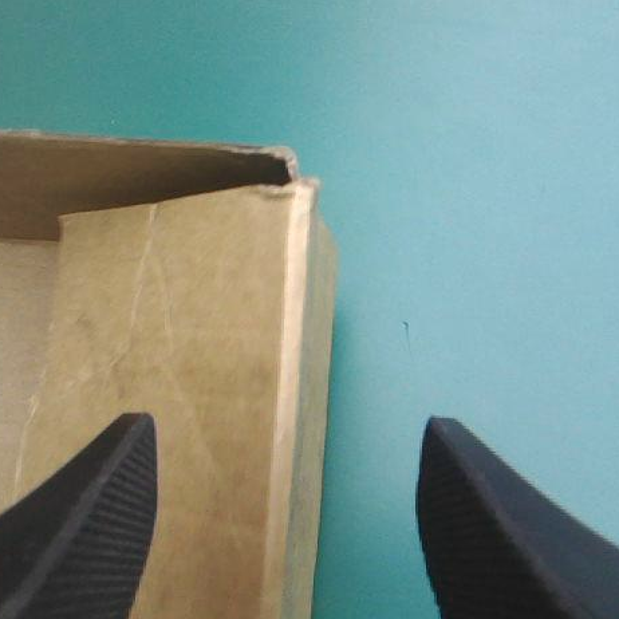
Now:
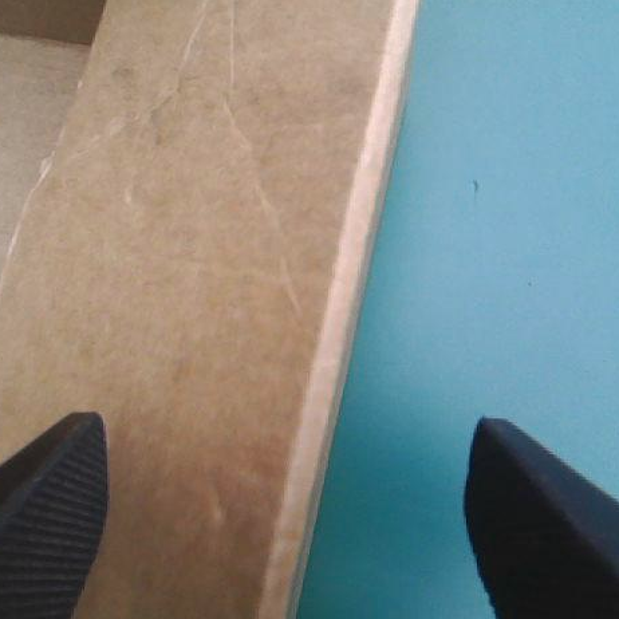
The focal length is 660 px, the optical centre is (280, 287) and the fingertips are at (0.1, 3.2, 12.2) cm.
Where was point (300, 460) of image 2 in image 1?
[274, 524]
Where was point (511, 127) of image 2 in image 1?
[426, 278]
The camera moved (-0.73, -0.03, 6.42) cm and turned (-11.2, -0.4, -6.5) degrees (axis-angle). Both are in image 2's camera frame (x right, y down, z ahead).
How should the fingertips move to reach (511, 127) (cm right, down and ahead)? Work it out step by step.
Match in image 1: (426, 278)
Lens distortion: small
Corrected for the turn = (426, 278) rotated by (11.2, 0.4, 6.5) degrees = (441, 165)
Disparity in x = 441 - 511 = -70 px
Pixels from centre = 441 - 280 = 161 px
Depth = (focal length · move right - pixels from centre · move ahead) / disparity = (660 · (-0.73) - 161 · 6.42) / (-70) = (-481.8 - 1033.62) / (-70) = -1515.42 / (-70) = 21.6 cm
Right of the camera = (x - centre x) · depth / focal length = (511 - 280) · 21.6 / 660 = 7.6 cm
Down from the camera = (y - centre y) · depth / focal length = (127 - 287) · 21.6 / 660 = -5.2 cm
From the fingertips = (right, down, depth) - fingertips = (7.6, -5.2, 21.6) - (0.1, 3.2, 12.2) = (7.5, -8.4, 9.4) cm
Would closing now pinch that exact spot? no
